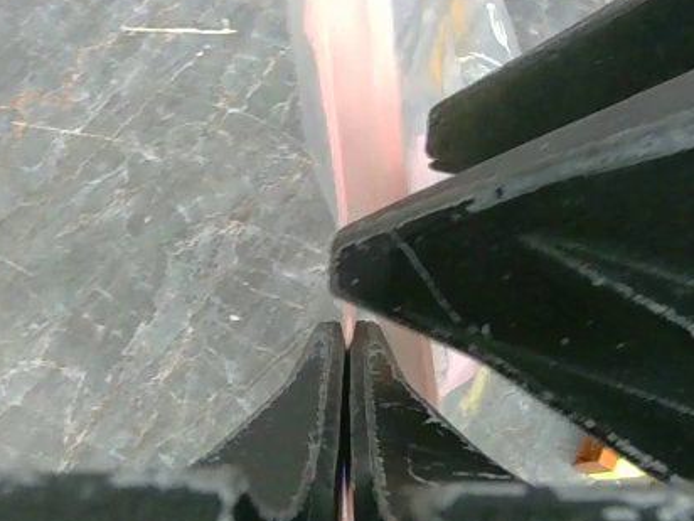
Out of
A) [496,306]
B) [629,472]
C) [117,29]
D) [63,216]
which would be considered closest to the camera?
[496,306]

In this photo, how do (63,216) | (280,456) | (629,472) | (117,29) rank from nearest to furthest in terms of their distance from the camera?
(280,456) < (629,472) < (63,216) < (117,29)

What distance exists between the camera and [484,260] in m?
0.105

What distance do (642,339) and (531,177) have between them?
0.093 ft

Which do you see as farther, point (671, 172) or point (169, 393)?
point (169, 393)

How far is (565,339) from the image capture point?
0.106 m

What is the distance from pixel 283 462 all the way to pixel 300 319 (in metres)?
0.326

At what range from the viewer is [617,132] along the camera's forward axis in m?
0.085

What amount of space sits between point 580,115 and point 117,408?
30.6 cm

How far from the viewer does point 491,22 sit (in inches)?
19.33

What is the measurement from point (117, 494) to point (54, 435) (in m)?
0.368

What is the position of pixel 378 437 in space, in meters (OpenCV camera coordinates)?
(0.004, 0.021, 0.089)

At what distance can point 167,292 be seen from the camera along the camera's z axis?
40.0 centimetres

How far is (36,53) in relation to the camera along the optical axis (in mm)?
435

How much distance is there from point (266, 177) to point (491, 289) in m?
0.336

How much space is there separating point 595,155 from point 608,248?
15mm

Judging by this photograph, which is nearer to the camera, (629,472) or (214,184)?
(629,472)

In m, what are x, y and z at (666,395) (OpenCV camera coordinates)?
(0.046, 0.019, 0.103)

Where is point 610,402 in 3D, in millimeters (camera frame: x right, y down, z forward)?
(38, 21, 105)

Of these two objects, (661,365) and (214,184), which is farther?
(214,184)

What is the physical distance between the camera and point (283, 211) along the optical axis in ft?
1.398

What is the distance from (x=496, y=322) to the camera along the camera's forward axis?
110mm

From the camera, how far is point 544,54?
0.137 m
